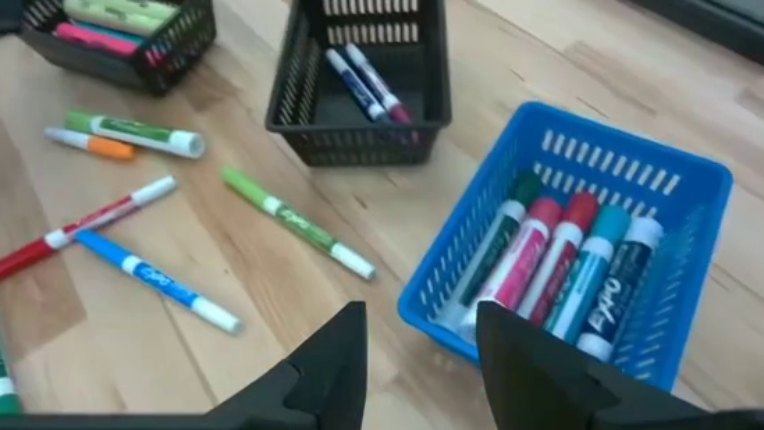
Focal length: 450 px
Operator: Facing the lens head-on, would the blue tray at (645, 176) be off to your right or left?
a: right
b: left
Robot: b
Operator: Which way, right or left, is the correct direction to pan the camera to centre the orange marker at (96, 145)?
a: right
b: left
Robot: b
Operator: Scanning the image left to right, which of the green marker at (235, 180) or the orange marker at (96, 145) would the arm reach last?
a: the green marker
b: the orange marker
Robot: a
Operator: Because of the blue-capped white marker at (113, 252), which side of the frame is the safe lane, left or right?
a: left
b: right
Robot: b
